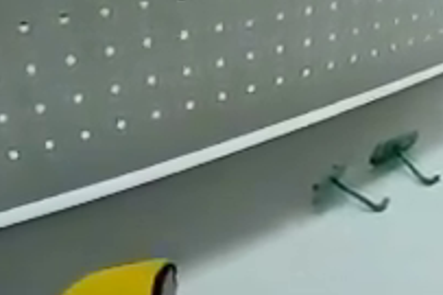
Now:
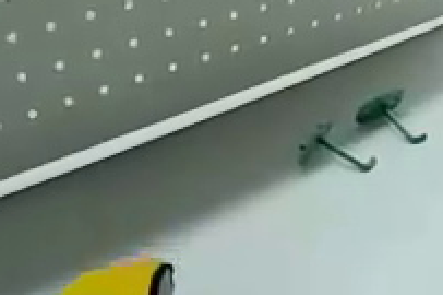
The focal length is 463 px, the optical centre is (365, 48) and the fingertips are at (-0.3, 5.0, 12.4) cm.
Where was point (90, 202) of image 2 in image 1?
[104, 232]
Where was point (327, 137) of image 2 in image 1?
[340, 177]
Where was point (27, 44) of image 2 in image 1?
[46, 77]
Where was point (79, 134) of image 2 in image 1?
[96, 166]
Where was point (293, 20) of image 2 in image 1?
[309, 62]
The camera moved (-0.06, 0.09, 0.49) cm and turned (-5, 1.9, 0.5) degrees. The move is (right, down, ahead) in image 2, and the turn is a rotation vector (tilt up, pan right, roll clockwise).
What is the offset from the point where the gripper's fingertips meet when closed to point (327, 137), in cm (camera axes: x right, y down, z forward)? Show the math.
In image 1: (340, 177)
Lens distortion: small
Without the rotation = (340, 177) rotated by (5, -1.9, -0.5) degrees = (326, 135)
Disparity in y = 135 - 137 = -2 px, too small to triangulate
Depth by eye ≈ 32.8 cm
Right of the camera = (x - centre x) × depth / focal length = (327 - 365) × 32.8 / 463 = -2.7 cm
Down from the camera = (y - centre y) × depth / focal length = (137 - 48) × 32.8 / 463 = 6.3 cm
From the fingertips = (right, down, depth) - fingertips = (-2.7, 6.3, 32.8) - (-0.3, 5.0, 12.4) = (-2.4, 1.3, 20.4) cm
Between the fingers? no
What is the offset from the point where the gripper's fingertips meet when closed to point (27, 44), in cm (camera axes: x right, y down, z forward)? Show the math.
In image 1: (46, 77)
Lens distortion: too large to triangulate
Depth by eye ≈ 21.4 cm
Right of the camera ≈ -19.4 cm
Down from the camera ≈ -0.2 cm
From the fingertips = (right, down, depth) - fingertips = (-19.4, -0.2, 21.4) - (-0.3, 5.0, 12.4) = (-19.1, -5.2, 9.0) cm
Between the fingers? no
